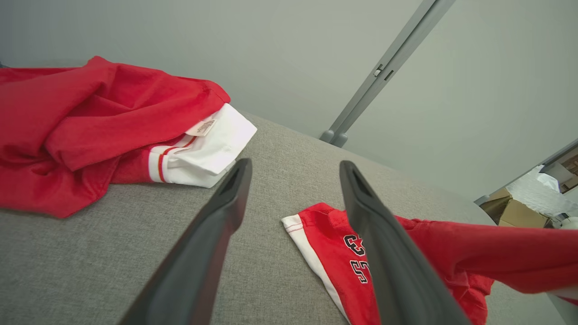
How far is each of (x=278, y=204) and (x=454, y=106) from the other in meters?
0.665

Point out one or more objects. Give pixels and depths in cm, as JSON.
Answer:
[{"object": "box", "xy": [515, 212], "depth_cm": 99.3}]

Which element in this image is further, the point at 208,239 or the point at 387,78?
the point at 387,78

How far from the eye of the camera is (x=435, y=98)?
24.35 inches

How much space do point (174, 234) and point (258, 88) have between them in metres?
0.453

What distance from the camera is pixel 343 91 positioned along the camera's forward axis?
597 millimetres

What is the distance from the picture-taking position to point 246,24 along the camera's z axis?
46.2cm

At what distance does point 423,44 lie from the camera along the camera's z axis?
52.2cm

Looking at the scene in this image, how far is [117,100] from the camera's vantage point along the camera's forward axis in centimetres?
19.6

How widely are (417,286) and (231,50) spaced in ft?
1.778

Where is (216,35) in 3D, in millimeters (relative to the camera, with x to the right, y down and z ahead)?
(-157, -256, 469)

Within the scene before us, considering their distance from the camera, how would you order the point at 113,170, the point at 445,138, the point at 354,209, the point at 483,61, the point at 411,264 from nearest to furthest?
the point at 411,264, the point at 354,209, the point at 113,170, the point at 483,61, the point at 445,138

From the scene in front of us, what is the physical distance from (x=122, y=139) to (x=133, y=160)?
0.068 feet

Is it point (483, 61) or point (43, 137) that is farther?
point (483, 61)

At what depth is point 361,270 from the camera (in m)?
0.232

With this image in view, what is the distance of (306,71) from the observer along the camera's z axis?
552 mm

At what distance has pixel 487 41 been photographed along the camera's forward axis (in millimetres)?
521

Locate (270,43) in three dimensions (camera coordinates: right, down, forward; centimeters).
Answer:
(-4.1, -25.3, 49.6)
